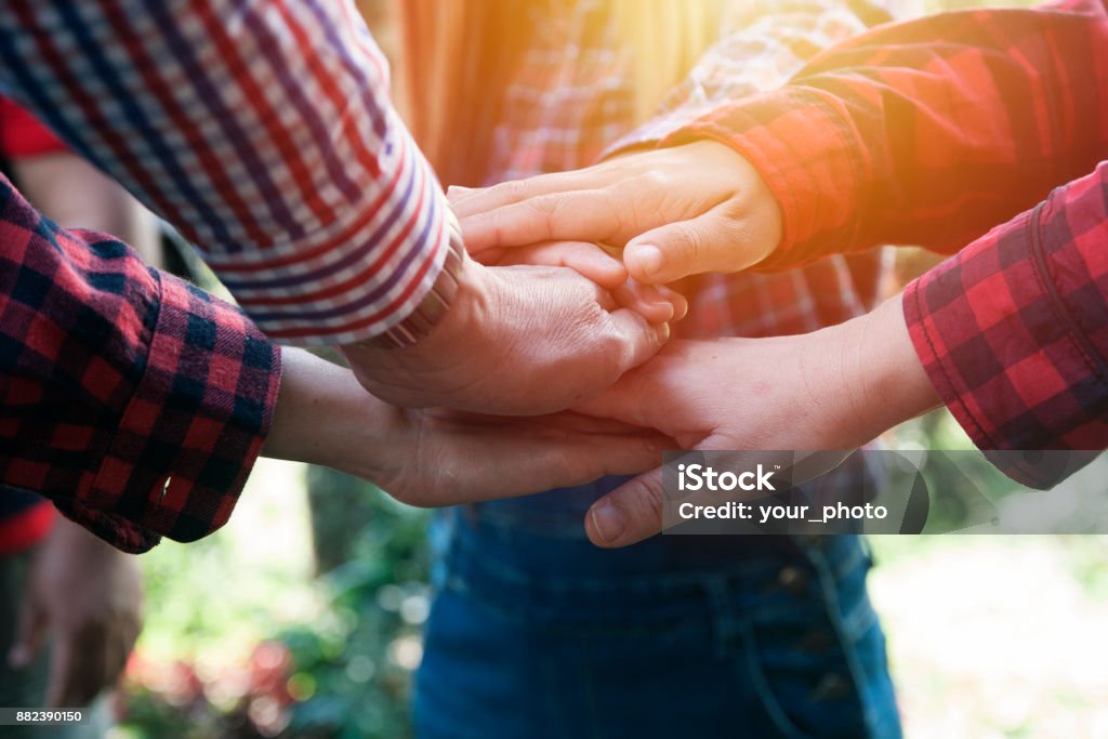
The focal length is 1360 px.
> How far does the shirt cuff located at (184, 425) lie from the point of view of this shot (inches)? Answer in JSON.
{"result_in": 23.2}
> How far does pixel (1038, 448) lie from the point of view of this shot (inches)? Answer in JSON.
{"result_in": 22.2}
> i need the depth for pixel (648, 71)
(in inches) Answer in JSON.
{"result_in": 28.1}
> What's the distance to pixel (996, 136) from the camera position (inches)? Answer in JSON.
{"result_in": 24.7}
> How far does the camera sit from pixel (922, 225) (inches)? Answer in JSON.
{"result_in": 25.8}
> How far is the shirt cuff located at (184, 425) to pixel (996, 136) (inches)? Answer in JSON.
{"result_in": 15.4}
